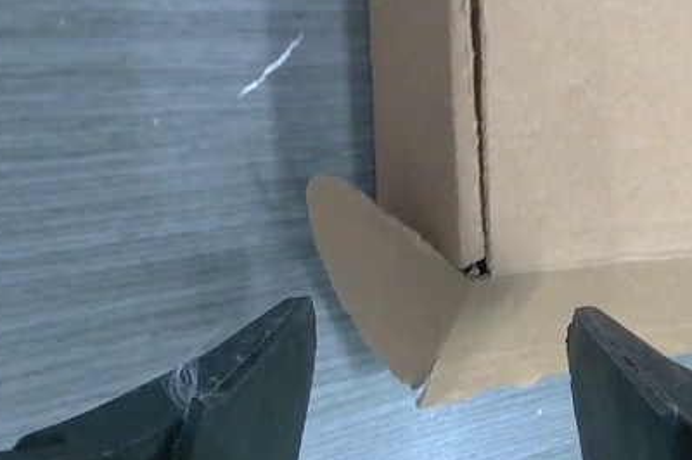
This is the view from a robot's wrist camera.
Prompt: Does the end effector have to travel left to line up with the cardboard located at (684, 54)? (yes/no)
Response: no

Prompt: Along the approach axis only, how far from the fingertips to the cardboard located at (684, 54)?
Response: 68 mm

